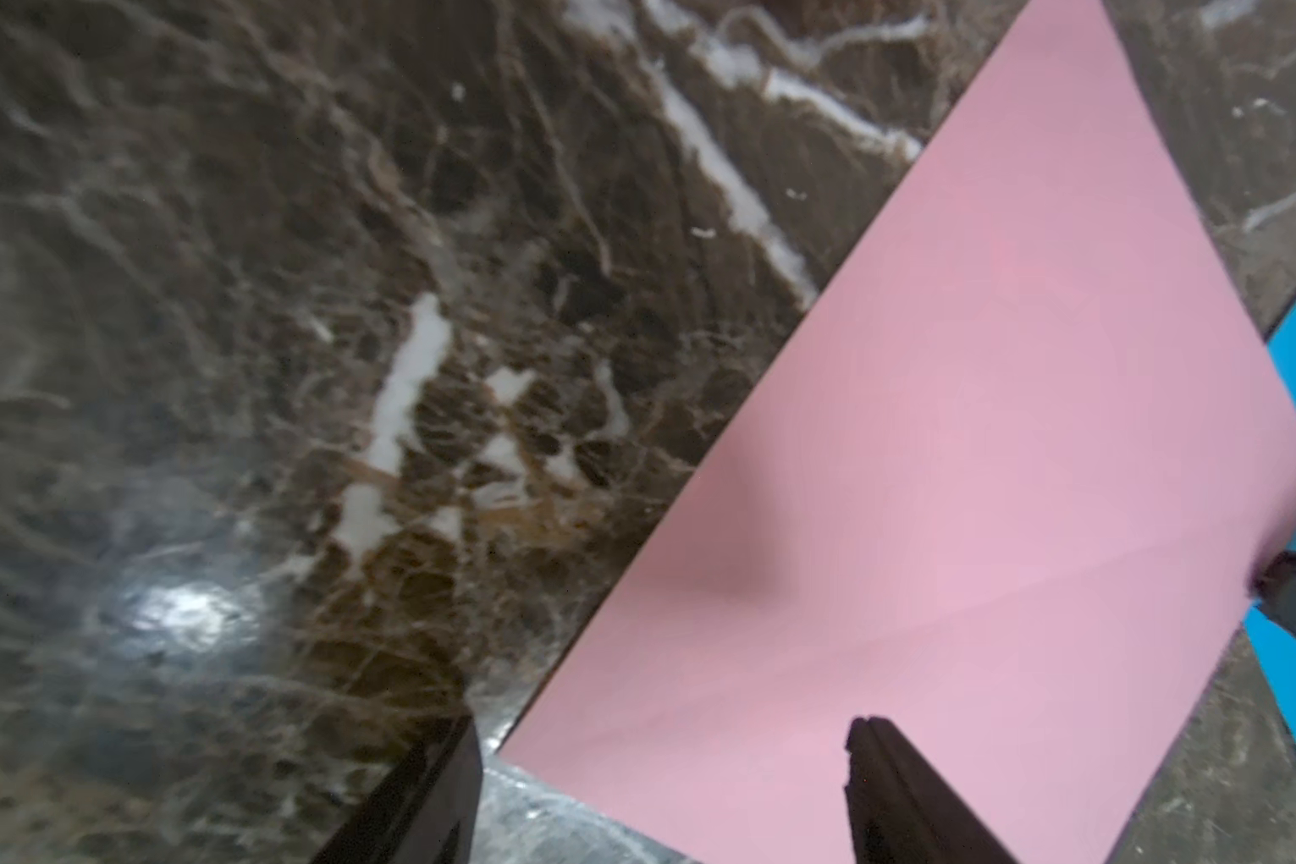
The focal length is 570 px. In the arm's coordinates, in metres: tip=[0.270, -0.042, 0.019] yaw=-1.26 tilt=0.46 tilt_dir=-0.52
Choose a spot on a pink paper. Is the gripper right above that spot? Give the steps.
Pink paper: pixel (979, 516)
Where the gripper would land: (633, 692)
Offset right in the picture ≈ 0.087 m
Offset up in the picture ≈ 0.023 m
Picture right, in the arm's axes = (cos(yaw), sin(yaw)) = (cos(-1.26), sin(-1.26)) = (0.306, -0.952)
Picture up, in the arm's axes = (-sin(yaw), cos(yaw)) = (0.952, 0.306)
Move = offset right × picture right + offset up × picture up = 0.087 × (0.306, -0.952) + 0.023 × (0.952, 0.306) = (0.049, -0.076) m
Target = tip + move = (0.270, -0.042) + (0.049, -0.076) = (0.319, -0.118) m
Distance to move = √(0.049² + (-0.076)²) = 0.090 m
Lined up (within 0.02 m)? 0.090 ≥ 0.02, so no
